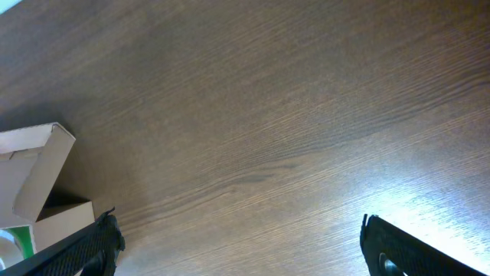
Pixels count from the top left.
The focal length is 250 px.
- the box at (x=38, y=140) along-axis offset from fingertips: 277 millimeters
